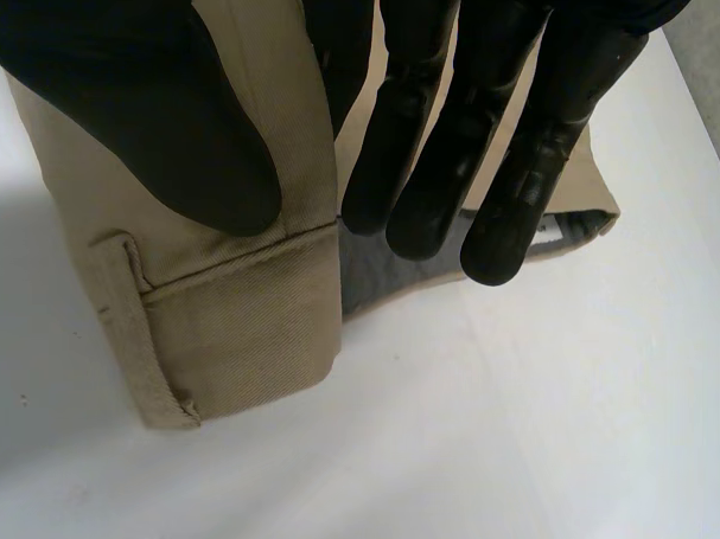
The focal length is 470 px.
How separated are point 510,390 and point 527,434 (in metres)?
0.024

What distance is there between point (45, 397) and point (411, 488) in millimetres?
139

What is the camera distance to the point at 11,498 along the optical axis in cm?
12.3

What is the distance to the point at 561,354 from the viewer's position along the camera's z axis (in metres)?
0.275

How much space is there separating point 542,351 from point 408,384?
0.100 m

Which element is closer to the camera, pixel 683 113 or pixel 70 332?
pixel 70 332

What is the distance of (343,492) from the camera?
0.577ft

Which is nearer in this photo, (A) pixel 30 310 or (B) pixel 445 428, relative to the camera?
(A) pixel 30 310

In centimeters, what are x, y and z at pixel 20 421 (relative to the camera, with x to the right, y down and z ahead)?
(-9.6, 4.3, 12.8)

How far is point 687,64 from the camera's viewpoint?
0.584 m

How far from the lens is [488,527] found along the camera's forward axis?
21.2 centimetres

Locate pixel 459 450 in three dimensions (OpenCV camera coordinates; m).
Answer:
(0.045, 0.083, 0.214)

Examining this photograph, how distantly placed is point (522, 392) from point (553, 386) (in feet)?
0.090

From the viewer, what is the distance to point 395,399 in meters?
0.201

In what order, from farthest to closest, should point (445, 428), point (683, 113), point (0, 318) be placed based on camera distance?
1. point (683, 113)
2. point (445, 428)
3. point (0, 318)

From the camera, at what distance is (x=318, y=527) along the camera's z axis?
0.167m

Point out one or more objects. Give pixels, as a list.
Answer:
- waistband [247,299]

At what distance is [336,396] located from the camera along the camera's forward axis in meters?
0.185
